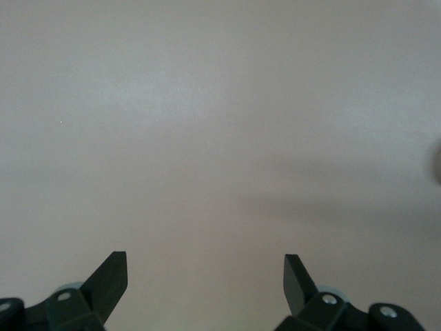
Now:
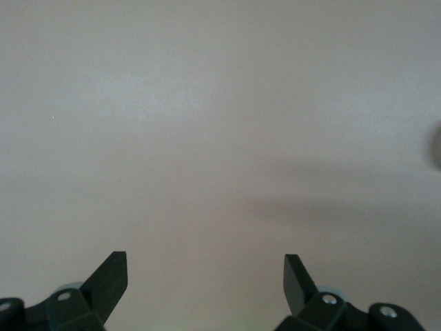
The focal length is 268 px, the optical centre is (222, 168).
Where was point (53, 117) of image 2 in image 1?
[61, 121]
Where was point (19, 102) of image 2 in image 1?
[29, 105]
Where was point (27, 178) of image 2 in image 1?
[33, 180]
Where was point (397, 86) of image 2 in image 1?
[401, 102]
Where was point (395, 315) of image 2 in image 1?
on the gripper
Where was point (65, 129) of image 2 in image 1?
[72, 133]
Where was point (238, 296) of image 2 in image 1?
[236, 303]
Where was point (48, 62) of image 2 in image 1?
[58, 67]
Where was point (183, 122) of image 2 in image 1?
[188, 130]
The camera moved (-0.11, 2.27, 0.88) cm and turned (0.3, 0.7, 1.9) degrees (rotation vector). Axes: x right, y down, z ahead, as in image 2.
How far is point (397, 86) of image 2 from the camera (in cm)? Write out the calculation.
Match in image 1: (401, 102)
Lens distortion: small
Without the rotation = (401, 102) rotated by (-0.3, -0.7, -1.9) degrees = (394, 98)
Shift in y = 98 - 86 = 12 px
Pixels from centre = 98 - 168 = -70 px
Depth = (focal length · move down - pixels from centre · move ahead) / shift = (268 · 2.27 - (-70) · 0.88) / 12 = (608.36 - (-61.6)) / 12 = 669.96 / 12 = 55.8 cm
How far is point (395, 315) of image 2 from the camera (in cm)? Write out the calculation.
Match in image 1: it moves with the camera, so can't triangulate
Depth ≈ 9.4 cm
